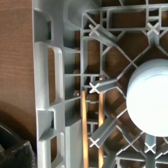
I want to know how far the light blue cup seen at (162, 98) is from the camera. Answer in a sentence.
Relative to the camera, the light blue cup seen at (162, 98) sits at a depth of 134 mm.
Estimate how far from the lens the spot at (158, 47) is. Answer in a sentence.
From the viewpoint of this photo, the spot at (158, 47) is 216 mm away.
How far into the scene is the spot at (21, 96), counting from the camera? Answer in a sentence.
From the viewpoint of this photo, the spot at (21, 96) is 325 mm away.
